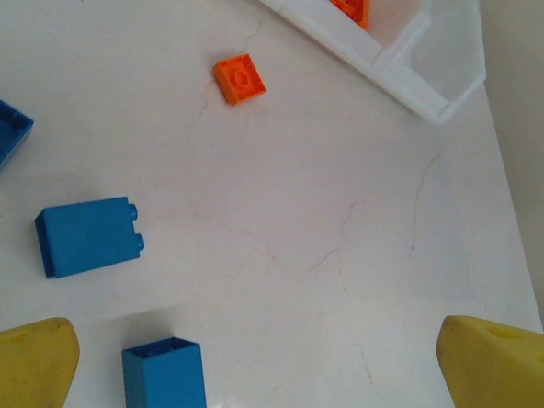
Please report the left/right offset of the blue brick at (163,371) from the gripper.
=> Looks like 4 centimetres left.
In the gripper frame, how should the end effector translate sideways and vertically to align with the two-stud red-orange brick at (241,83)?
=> It's 1 centimetre left and 4 centimetres up in the gripper's frame.
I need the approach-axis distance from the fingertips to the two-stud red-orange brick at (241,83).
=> Approximately 21 centimetres.
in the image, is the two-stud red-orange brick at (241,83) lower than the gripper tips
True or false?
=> False.
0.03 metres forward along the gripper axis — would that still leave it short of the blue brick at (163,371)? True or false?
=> True
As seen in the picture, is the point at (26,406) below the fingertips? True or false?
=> True.
